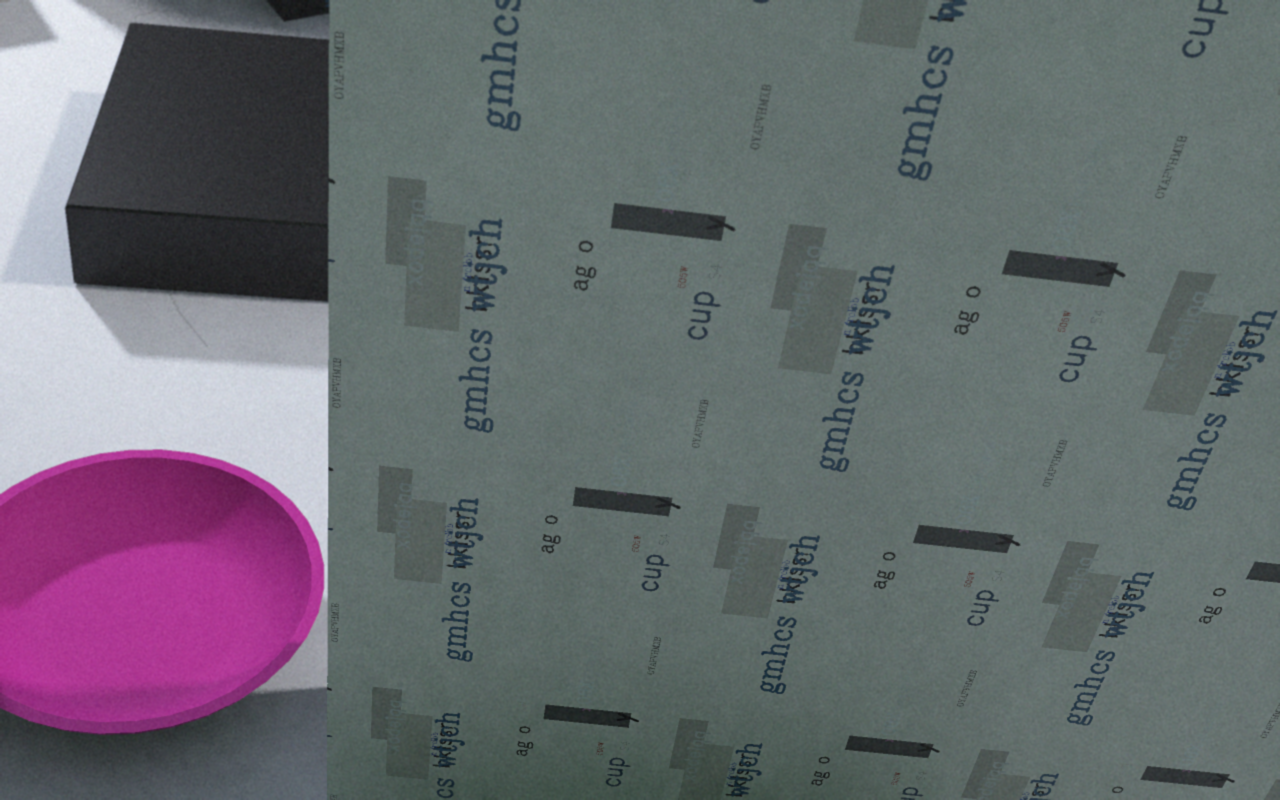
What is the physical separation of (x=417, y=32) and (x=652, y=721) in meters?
0.151

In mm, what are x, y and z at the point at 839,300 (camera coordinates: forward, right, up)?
(262, 30, 15)

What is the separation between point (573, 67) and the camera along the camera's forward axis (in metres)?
0.237

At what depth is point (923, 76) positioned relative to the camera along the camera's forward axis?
9.29 inches

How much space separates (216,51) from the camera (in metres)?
0.552

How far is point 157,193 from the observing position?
49.4 cm

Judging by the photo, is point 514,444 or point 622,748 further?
point 622,748

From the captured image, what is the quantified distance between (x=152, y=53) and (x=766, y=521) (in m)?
0.333

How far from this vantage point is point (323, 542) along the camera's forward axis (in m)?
0.442

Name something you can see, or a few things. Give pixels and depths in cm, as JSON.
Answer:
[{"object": "bowl", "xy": [148, 590], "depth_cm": 41.8}]

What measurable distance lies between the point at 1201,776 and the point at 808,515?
0.106 m

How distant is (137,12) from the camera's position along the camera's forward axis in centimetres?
61.6

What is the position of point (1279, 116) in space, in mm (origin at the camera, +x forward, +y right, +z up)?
(238, 87, 39)

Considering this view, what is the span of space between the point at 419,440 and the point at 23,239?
28.0 cm

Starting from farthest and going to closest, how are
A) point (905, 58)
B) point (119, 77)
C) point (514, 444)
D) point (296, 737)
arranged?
point (119, 77) > point (296, 737) > point (514, 444) > point (905, 58)

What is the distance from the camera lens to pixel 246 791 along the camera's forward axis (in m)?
0.385

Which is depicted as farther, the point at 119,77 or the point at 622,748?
the point at 119,77

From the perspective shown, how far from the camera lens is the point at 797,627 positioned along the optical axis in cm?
31.2
